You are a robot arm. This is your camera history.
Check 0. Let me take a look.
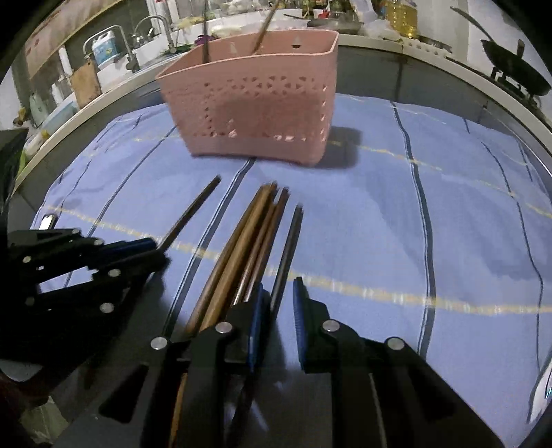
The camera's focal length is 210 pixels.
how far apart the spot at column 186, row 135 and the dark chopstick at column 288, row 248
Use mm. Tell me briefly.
Just about 172 mm.
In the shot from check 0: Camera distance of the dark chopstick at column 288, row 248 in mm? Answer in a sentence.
The camera is 144 mm from the dark chopstick at column 288, row 248.
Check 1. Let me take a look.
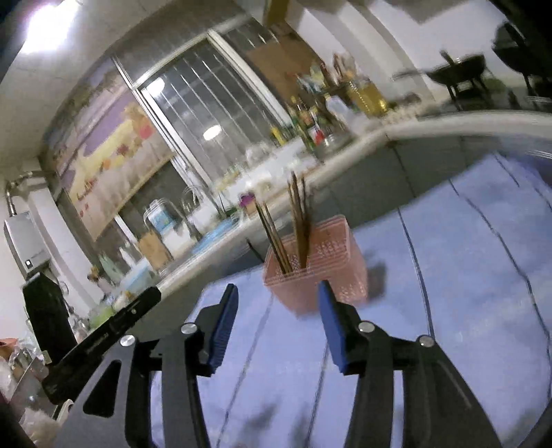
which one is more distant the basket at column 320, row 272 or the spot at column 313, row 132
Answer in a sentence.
The spot at column 313, row 132 is more distant.
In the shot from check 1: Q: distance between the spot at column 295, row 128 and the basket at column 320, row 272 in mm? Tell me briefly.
Around 1199 mm, point to point.
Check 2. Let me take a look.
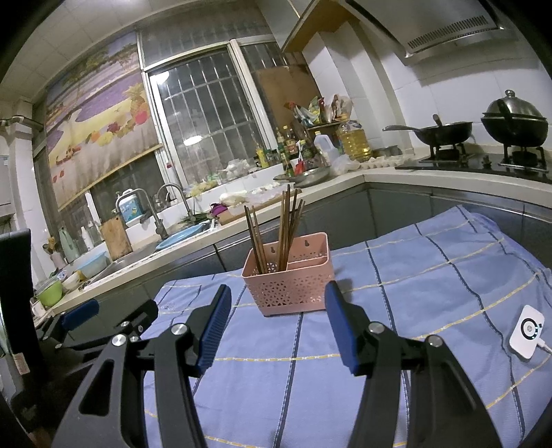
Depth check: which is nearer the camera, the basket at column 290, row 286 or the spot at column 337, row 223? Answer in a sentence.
The basket at column 290, row 286 is closer.
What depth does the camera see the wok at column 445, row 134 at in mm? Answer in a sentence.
It's about 567 mm away.
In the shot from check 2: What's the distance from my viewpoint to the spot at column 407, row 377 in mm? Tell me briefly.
About 189 mm.
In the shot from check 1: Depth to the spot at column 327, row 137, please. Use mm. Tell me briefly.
Roughly 1094 mm from the viewpoint.
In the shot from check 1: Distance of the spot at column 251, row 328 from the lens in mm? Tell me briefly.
Depth: 448 mm.
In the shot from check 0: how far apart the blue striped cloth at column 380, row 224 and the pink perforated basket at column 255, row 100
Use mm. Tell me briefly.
About 140 mm apart.
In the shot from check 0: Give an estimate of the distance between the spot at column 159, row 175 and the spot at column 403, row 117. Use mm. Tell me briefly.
~355 mm
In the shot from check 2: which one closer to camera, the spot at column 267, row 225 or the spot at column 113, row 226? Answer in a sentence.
Pretty sure it's the spot at column 267, row 225.
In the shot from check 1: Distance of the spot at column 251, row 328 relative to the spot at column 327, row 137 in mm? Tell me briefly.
Somewhere around 1062 mm.
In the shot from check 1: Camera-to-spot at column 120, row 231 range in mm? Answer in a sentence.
I'd estimate 1352 mm.
